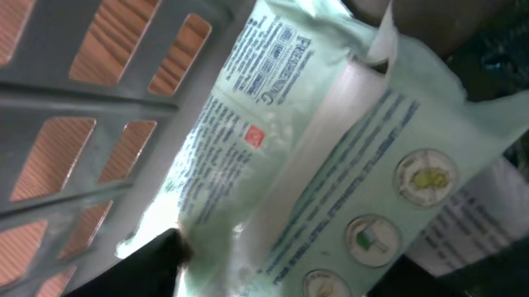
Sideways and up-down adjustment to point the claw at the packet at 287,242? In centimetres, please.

1 cm right and 2 cm up in the gripper's frame.

